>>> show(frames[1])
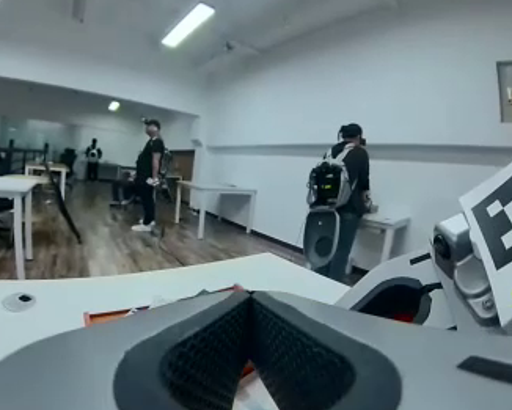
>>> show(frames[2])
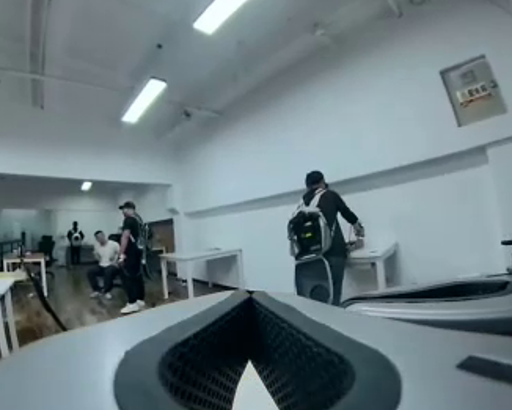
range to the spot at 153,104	12.2ft.
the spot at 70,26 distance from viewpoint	6.0ft.
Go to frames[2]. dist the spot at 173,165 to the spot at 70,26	11.0ft.
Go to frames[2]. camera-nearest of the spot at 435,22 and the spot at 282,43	The spot at 435,22.
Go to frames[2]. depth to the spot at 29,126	9.6ft.
